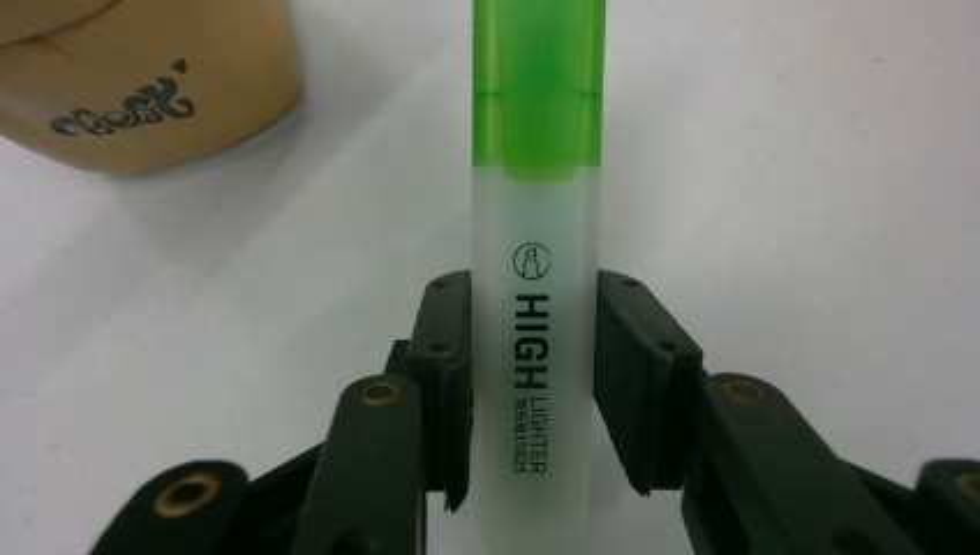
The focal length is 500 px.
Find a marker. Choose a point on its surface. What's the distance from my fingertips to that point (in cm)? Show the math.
Where the fingertips would meet: pixel (532, 311), depth ≈ 11.4 cm
Marker: pixel (539, 38), depth ≈ 7.6 cm
Forward = object depth - fingertip depth = 7.6 - 11.4 = -3.8 cm
Right of the fingertips ≈ -0.2 cm
Down from the fingertips ≈ -4.4 cm
Distance = √(forward² + right² + down²) = √((-3.8)² + (-0.2)² + (-4.4)²) = 5.8 cm
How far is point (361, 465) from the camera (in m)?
0.06
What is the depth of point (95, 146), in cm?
12.8
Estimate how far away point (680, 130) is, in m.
0.14
